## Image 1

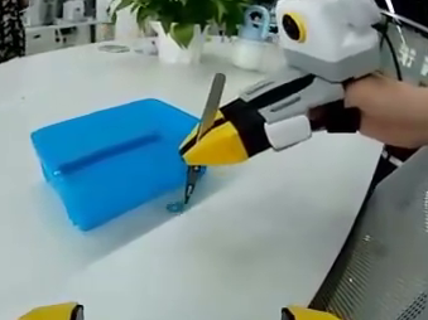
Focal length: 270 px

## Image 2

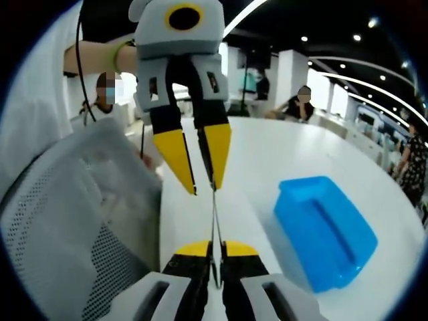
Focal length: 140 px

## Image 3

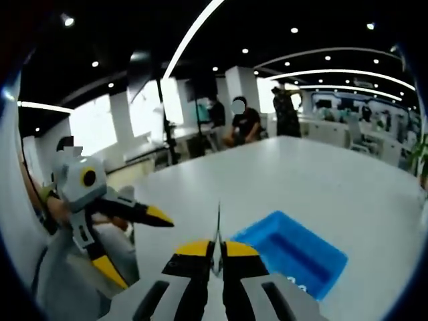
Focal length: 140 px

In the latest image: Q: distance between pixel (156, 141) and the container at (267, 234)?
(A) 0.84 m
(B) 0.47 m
A
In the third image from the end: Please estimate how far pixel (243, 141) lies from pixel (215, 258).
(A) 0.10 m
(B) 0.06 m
A
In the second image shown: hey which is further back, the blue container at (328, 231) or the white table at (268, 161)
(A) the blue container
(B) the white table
B
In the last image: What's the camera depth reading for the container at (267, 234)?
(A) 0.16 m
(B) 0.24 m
B
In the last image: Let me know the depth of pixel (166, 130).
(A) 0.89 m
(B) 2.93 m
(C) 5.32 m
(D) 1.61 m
A
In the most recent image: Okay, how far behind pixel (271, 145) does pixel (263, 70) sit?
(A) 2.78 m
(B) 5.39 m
A
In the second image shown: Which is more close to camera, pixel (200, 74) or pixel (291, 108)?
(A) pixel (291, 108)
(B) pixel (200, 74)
B
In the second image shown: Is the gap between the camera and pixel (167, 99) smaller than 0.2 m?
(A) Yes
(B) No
A
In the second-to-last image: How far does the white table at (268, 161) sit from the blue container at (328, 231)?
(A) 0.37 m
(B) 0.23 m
B
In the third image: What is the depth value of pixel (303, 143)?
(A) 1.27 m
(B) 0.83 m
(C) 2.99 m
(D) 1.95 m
B
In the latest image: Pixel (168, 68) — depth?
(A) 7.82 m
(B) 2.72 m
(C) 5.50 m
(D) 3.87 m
B
